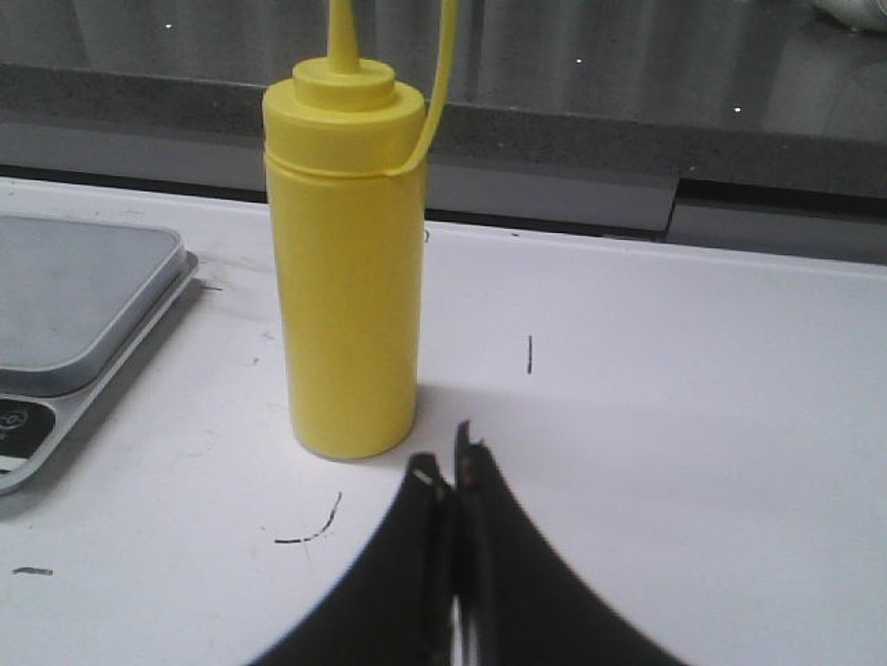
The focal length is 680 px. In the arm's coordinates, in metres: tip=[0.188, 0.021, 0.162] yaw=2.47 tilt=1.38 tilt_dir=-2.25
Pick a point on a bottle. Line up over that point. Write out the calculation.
Bottle: pixel (354, 265)
Where the gripper would land: below the image
Error right in the image ≈ -0.036 m
Error up in the image ≈ 0.151 m
Image right, in the arm's axes = (cos(yaw), sin(yaw)) = (cos(2.47), sin(2.47)) = (-0.783, 0.622)
Image up, in the arm's axes = (-sin(yaw), cos(yaw)) = (-0.622, -0.783)
Move = error right · image right + error up · image up = -0.036 · (-0.783, 0.622) + 0.151 · (-0.622, -0.783) = (-0.066, -0.141) m
New position = tip + move = (0.188, 0.021) + (-0.066, -0.141) = (0.122, -0.120) m
Distance to move = √((-0.066)² + (-0.141)²) = 0.156 m
Lined up before the move (within 0.02 m)? 0.156 ≥ 0.02, so no
